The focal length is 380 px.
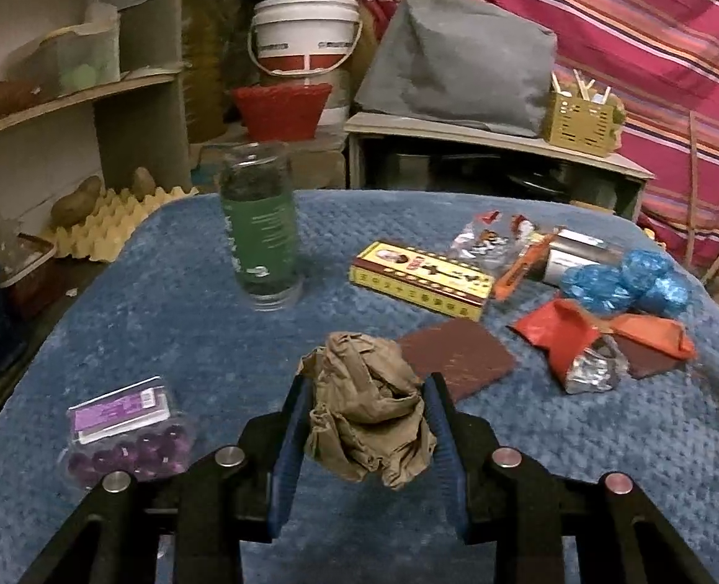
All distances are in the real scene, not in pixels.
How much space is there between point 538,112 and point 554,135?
2.85 inches

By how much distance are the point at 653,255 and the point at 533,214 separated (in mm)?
227

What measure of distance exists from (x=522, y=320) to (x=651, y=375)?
126 millimetres

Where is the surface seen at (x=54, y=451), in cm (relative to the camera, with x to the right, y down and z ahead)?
(-20.2, 10.5, 17.7)

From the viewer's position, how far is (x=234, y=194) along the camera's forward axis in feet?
0.847

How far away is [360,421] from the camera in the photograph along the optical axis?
10.1cm

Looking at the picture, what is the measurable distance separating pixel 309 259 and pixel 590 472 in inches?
12.17

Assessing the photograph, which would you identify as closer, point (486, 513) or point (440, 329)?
point (486, 513)

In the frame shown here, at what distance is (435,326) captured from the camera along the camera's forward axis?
0.282m

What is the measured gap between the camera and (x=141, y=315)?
29.8cm

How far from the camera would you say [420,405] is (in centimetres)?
10.5

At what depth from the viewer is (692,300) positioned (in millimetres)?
322

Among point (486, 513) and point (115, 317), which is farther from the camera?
point (115, 317)

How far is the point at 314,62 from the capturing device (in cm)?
86.7

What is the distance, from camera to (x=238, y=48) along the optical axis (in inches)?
35.66

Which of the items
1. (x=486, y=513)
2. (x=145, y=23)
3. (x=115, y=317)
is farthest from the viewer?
(x=145, y=23)

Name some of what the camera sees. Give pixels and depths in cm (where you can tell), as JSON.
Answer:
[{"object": "yellow box", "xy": [423, 280], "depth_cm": 32.1}, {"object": "low cabinet", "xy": [491, 158], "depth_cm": 93.5}, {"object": "crumpled brown paper ball", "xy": [370, 412], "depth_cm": 9.9}, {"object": "blue table cloth", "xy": [677, 455]}, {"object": "green jar", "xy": [262, 235], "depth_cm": 27.7}, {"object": "clear candy wrapper", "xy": [482, 238]}]

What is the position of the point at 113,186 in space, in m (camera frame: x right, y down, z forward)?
(-0.614, -0.261, 0.786)
